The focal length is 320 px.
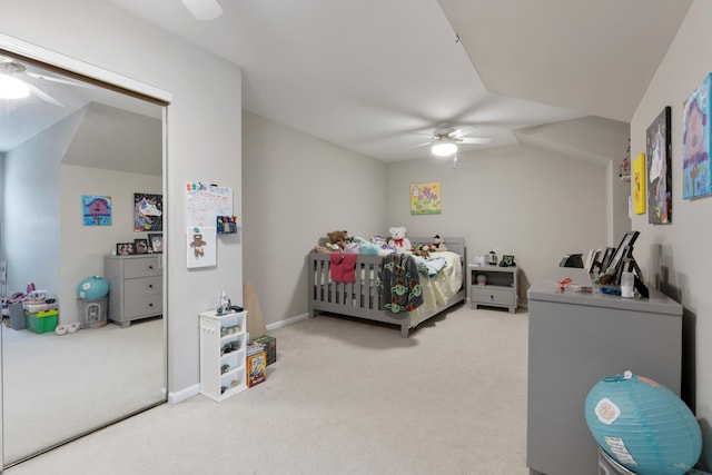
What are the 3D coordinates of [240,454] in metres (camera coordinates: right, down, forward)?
(-0.60, 1.12, 1.68)

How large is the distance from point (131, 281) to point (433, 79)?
280cm

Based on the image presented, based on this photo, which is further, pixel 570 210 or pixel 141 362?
pixel 570 210

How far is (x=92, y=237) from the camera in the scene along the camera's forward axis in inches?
80.5

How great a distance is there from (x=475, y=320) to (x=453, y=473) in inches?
113

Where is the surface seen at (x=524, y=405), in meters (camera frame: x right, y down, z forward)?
(1.12, 1.11, 2.15)

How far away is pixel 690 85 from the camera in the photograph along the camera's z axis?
124 cm

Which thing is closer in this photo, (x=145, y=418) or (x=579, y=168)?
(x=145, y=418)

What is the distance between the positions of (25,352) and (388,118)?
3.57 m

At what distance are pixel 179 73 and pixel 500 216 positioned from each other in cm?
458

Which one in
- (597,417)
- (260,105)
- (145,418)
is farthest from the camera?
(260,105)

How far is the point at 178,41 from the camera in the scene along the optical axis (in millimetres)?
2197

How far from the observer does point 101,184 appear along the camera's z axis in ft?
6.80

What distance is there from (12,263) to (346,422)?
2007mm

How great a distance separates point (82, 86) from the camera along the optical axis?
6.08 feet

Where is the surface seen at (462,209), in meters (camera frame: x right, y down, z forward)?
(1.77, -0.46, 5.41)

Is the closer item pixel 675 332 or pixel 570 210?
pixel 675 332

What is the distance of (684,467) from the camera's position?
95 centimetres

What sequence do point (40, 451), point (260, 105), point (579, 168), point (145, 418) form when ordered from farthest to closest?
point (579, 168), point (260, 105), point (145, 418), point (40, 451)

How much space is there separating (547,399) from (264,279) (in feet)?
9.91

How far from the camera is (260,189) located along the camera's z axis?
12.2 ft

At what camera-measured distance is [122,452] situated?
5.57 ft

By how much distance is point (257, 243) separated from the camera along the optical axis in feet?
12.1
